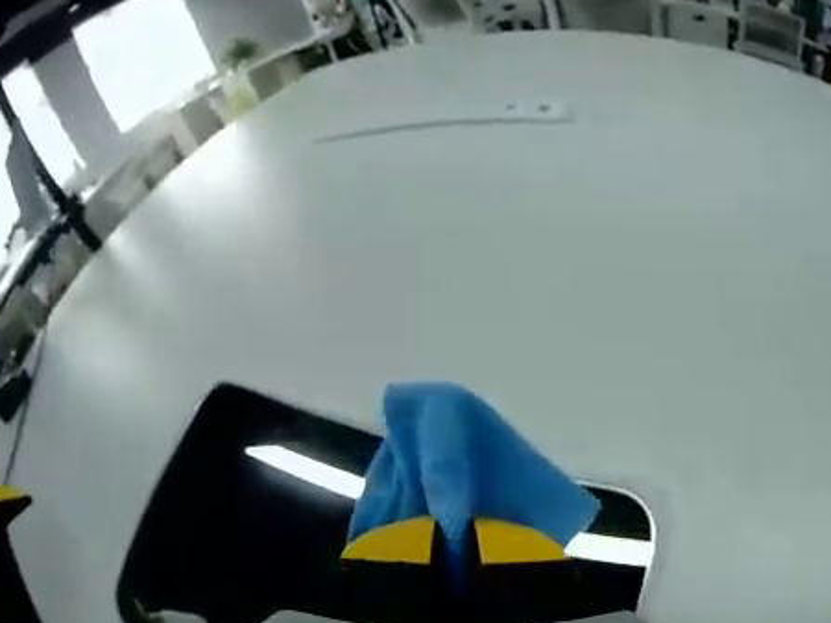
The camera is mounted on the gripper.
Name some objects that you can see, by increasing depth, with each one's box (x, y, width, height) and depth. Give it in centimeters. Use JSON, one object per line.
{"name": "white power strip", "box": [316, 100, 258, 42], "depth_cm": 33.7}
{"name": "green potted plant", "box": [222, 37, 38, 33], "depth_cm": 267.6}
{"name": "office chair", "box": [177, 92, 46, 54], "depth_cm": 321.2}

